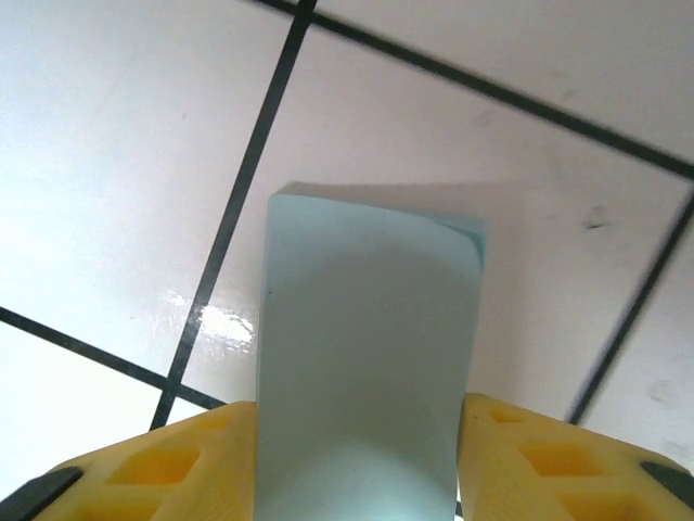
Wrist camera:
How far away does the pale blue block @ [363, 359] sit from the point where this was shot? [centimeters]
9.6cm
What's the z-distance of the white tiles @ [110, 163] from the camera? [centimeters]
10.9cm
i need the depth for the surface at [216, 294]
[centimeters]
11.2cm
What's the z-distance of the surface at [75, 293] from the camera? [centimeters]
11.5cm
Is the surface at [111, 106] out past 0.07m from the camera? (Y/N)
Y
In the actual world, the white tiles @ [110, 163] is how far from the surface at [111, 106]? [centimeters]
1.4cm
